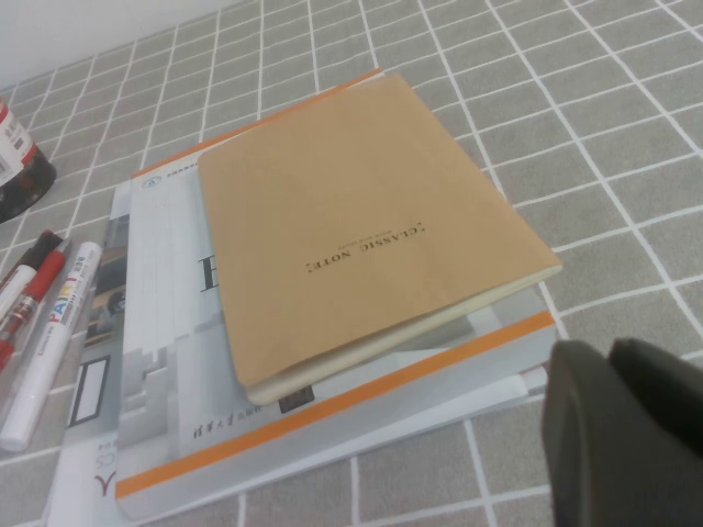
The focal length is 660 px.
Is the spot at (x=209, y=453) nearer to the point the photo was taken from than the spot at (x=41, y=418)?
Yes
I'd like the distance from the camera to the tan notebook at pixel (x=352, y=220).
34.3 centimeters
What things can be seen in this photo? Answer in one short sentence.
There is a tan notebook on a stack of books or magazines, some markers, part of a dark container with a label, and a dark gripper tip on a tiled surface.
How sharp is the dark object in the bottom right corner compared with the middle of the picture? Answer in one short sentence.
The dark object in the corner is blurry, while the middle of the picture is fairly sharp.
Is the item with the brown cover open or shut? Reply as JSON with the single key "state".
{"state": "shut"}
